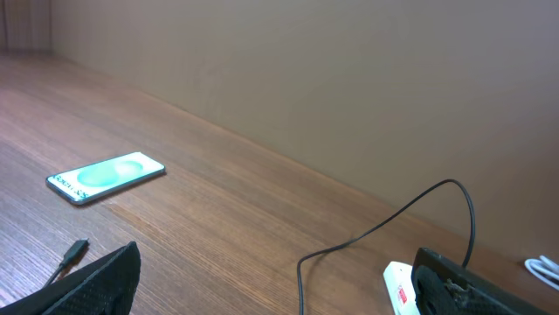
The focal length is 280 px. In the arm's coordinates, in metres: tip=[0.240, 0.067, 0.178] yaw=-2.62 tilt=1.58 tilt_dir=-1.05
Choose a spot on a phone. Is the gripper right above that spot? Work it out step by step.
Phone: pixel (106, 178)
Where the gripper would land: below the image
Error right in the image: about -0.194 m
Error up in the image: about 0.275 m
Image right, in the arm's axes = (cos(yaw), sin(yaw)) = (cos(-2.62), sin(-2.62)) = (-0.867, -0.498)
Image up, in the arm's axes = (-sin(yaw), cos(yaw)) = (0.498, -0.867)
Move = error right * image right + error up * image up = -0.194 * (-0.867, -0.498) + 0.275 * (0.498, -0.867) = (0.305, -0.142) m
New position = tip + move = (0.240, 0.067) + (0.305, -0.142) = (0.545, -0.075) m
Length of the move = sqrt(0.305^2 + (-0.142)^2) = 0.336 m
Lined up (within 0.02 m)? 0.336 >= 0.02, so no
